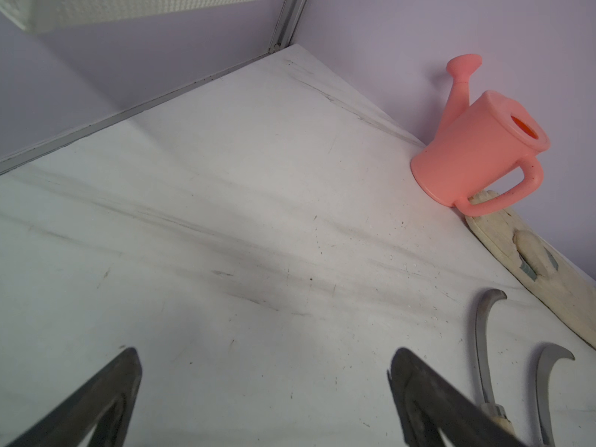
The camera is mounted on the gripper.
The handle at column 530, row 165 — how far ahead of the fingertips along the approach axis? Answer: 22.3 centimeters ahead.
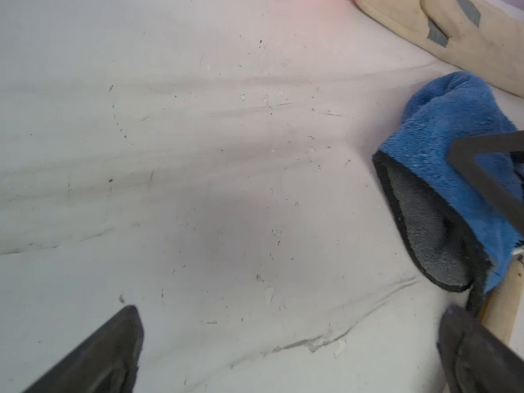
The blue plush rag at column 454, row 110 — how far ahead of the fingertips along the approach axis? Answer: 14.9 centimeters ahead.
